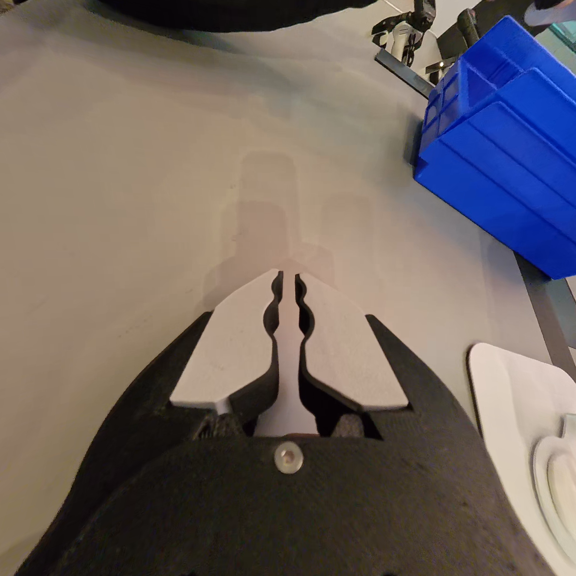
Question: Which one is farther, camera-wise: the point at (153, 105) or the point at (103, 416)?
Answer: The point at (153, 105).

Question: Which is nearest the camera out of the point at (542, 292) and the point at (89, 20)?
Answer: The point at (89, 20).

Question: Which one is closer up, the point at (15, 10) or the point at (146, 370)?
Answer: The point at (146, 370).

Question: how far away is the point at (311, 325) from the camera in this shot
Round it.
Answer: 9 centimeters.

